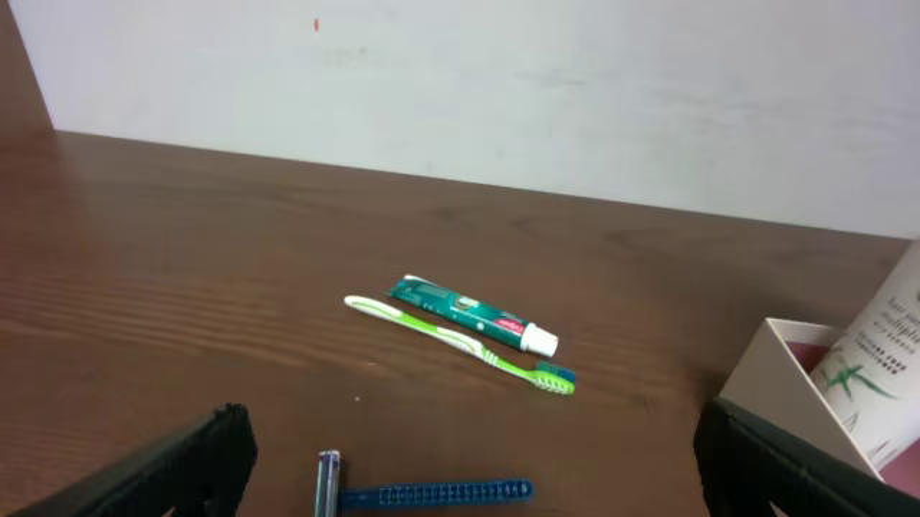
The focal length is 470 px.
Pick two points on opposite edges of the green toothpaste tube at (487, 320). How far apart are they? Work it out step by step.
True size: about 14.0 cm
Opposite edges: (398, 283), (555, 348)
Apparent size = sqrt((555 - 398)^2 + (348 - 283)^2) = 170 px
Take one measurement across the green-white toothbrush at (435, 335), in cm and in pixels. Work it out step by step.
True size: about 18.5 cm
Opposite edges: (345, 303), (573, 386)
Apparent size = sqrt((573 - 345)^2 + (386 - 303)^2) = 243 px
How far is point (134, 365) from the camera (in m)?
0.300
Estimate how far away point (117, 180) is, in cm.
51.3
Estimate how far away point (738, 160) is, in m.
0.580
